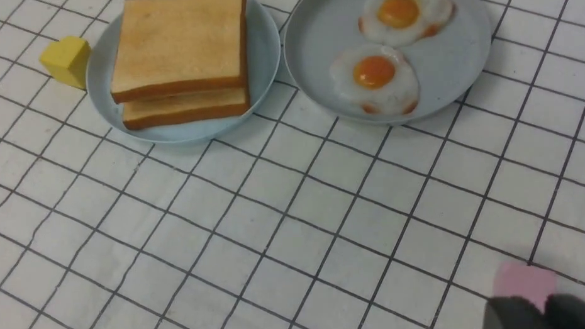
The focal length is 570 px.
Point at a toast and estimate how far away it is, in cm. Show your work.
Pixel: (182, 52)
Opposite edges: (117, 51), (245, 36)
Apparent span = sqrt((245 - 117)^2 + (51 - 36)^2) = 129 px
Real span: about 11.9 cm
Distance = focal length * real span / apparent span = 570 * 11.9 / 129 = 52.6 cm
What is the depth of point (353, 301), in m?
0.440
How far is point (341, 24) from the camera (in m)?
0.555
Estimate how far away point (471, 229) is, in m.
0.452
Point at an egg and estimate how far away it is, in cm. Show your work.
Pixel: (408, 11)
Opposite edges: (364, 7), (444, 26)
Apparent span = sqrt((444 - 364)^2 + (26 - 7)^2) = 82 px
Real span: about 7.9 cm
Distance = focal length * real span / apparent span = 570 * 7.9 / 82 = 54.9 cm
